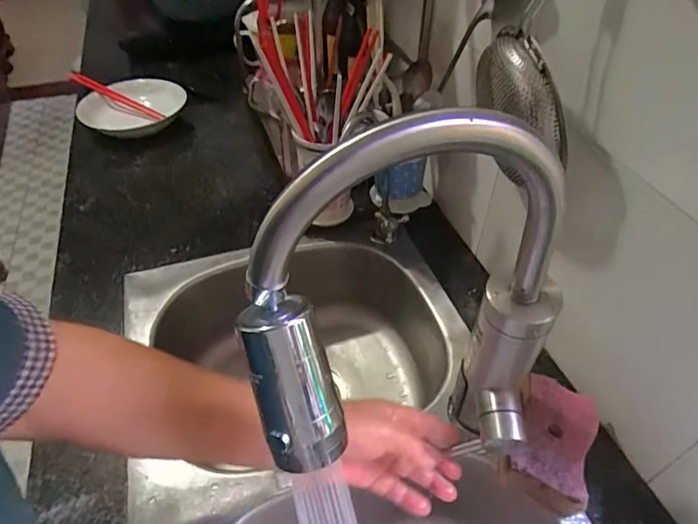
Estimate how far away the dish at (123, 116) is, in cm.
99.3
